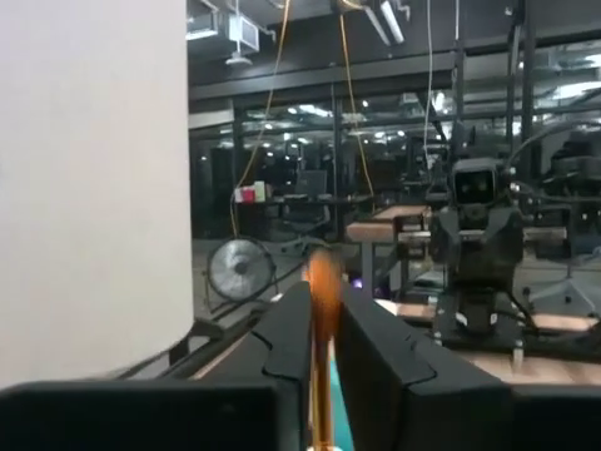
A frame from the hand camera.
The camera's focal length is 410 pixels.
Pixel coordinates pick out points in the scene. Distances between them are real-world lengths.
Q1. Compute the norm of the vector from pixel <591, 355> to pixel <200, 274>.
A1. About 3.3 meters

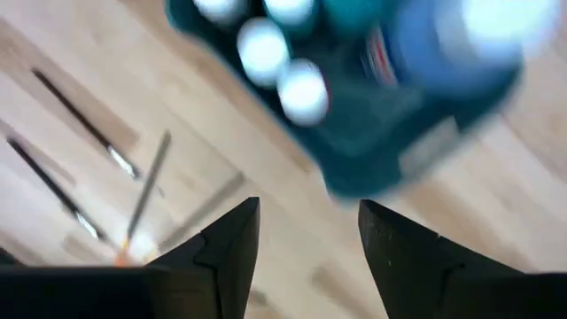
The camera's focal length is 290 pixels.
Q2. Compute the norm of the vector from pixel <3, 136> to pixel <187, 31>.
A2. About 0.3 meters

